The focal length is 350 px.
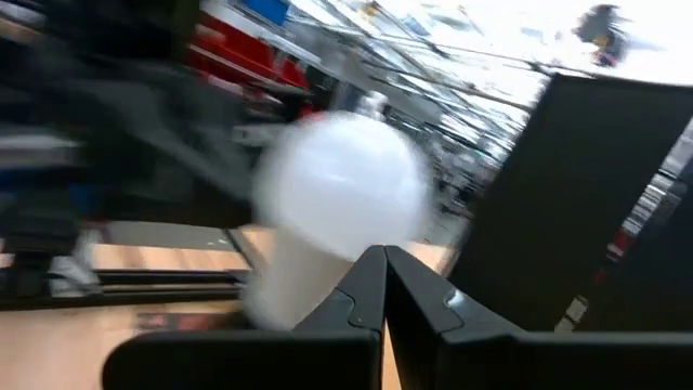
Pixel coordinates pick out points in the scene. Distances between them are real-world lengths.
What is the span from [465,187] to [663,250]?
5.251m

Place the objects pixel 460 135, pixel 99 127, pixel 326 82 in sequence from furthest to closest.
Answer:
1. pixel 460 135
2. pixel 326 82
3. pixel 99 127

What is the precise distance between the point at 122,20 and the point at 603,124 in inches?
50.49

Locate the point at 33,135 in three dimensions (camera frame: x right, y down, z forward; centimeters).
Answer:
(-14.0, -2.7, 15.4)

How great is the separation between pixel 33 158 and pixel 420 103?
5.970m

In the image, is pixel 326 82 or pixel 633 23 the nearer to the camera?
pixel 633 23

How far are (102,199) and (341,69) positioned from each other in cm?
553.5

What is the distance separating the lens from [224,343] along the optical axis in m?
0.034

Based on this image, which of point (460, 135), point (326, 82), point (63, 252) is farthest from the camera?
point (460, 135)

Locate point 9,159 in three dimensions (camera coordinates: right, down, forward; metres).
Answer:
(-0.147, -0.016, 0.150)

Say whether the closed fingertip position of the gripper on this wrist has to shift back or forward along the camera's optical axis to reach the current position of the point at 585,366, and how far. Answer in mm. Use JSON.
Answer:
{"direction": "back", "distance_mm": 74}

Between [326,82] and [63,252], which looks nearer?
[63,252]

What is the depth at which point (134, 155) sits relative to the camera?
14.7 cm

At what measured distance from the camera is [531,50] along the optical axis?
4.205m

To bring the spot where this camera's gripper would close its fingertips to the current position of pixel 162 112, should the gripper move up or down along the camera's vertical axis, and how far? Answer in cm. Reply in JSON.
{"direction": "up", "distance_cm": 5.7}

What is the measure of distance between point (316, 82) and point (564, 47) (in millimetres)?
3011

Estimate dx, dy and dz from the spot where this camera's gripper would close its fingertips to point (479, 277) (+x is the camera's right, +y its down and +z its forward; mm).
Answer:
(468, 279, 1165)

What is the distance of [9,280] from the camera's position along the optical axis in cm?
47.0

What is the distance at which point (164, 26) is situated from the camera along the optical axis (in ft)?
0.584

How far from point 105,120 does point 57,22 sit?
0.060m

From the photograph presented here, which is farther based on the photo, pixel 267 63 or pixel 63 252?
pixel 267 63

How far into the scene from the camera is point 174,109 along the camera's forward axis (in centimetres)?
16.0

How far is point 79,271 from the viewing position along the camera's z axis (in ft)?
1.754

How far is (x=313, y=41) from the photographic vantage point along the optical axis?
16.916 ft

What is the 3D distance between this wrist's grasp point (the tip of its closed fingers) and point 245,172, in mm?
71

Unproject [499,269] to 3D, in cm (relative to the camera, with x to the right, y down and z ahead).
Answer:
(53.0, 25.5, 121.9)

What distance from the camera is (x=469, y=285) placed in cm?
129.9
